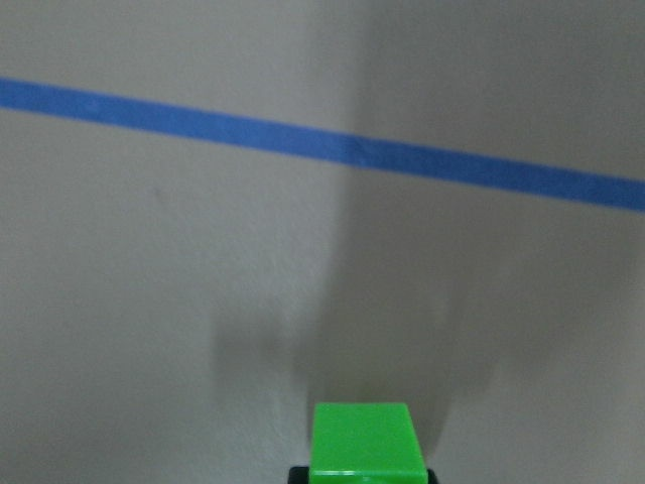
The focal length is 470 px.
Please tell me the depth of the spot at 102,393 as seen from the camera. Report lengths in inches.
7.4in
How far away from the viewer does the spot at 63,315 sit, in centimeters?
18.5cm
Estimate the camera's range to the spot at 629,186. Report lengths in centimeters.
16.8cm
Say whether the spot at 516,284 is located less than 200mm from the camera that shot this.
Yes
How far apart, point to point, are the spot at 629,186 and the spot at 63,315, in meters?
0.220m
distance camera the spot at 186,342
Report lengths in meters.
0.183m
